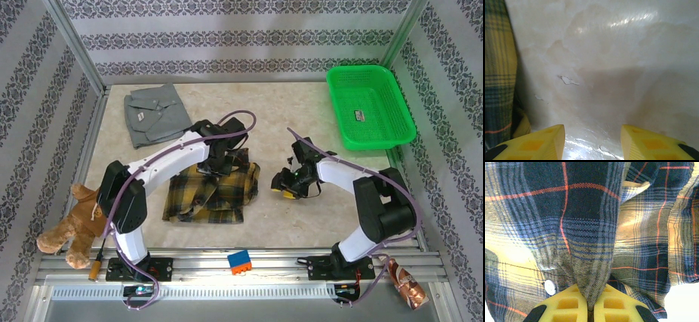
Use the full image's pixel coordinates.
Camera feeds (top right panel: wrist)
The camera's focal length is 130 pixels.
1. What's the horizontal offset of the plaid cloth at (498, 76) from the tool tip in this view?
Left 7.7cm.
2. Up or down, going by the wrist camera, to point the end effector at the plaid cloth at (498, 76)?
Up.
